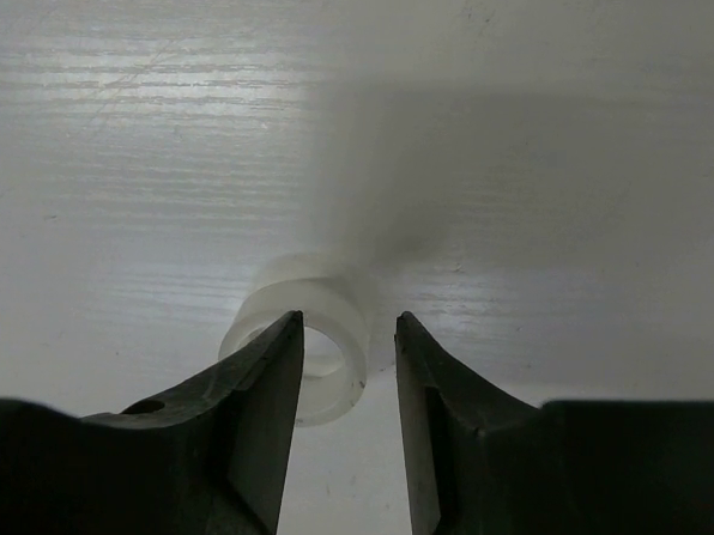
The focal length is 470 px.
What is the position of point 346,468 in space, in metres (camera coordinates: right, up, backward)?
(-0.004, -0.088, -0.206)

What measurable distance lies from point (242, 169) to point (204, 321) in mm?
61

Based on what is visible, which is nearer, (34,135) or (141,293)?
(34,135)

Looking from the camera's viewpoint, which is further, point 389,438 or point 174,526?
point 389,438

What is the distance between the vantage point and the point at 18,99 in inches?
5.63

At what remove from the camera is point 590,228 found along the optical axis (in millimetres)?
152

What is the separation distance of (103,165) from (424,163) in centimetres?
10.2

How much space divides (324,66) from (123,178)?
0.074 meters

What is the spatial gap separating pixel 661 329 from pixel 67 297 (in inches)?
8.57

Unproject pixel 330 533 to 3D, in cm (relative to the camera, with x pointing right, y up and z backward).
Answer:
(-1.3, -12.8, -22.6)

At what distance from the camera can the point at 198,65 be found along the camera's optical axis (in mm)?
136

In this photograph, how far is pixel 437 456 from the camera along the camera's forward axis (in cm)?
6.3

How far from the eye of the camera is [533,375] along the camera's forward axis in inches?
7.05

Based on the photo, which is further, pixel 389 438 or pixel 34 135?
pixel 389 438

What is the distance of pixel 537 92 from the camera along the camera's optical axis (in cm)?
13.4

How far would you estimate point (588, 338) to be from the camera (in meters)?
0.171

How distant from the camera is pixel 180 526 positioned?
0.205 feet

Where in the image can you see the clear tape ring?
(333, 306)
